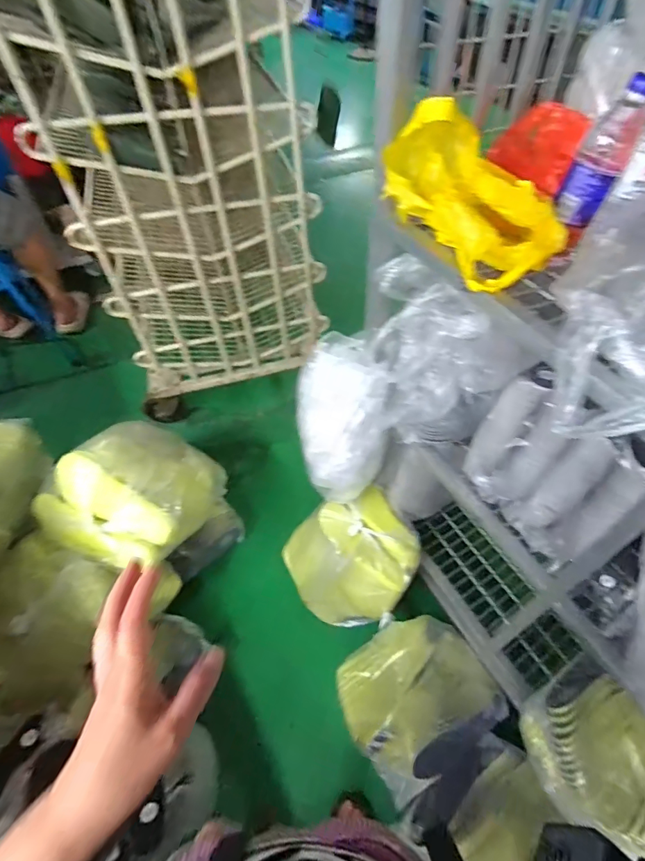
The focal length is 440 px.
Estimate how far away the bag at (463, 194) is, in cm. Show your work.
Edge pixels: (403, 127), (538, 270)
Real span: about 24.9 cm
Span in the image = sqrt((538 - 403)^2 + (270 - 127)^2) = 197 px
Distance = focal length * real span / span in the image = 440 * 24.9 / 197 = 55.6 cm
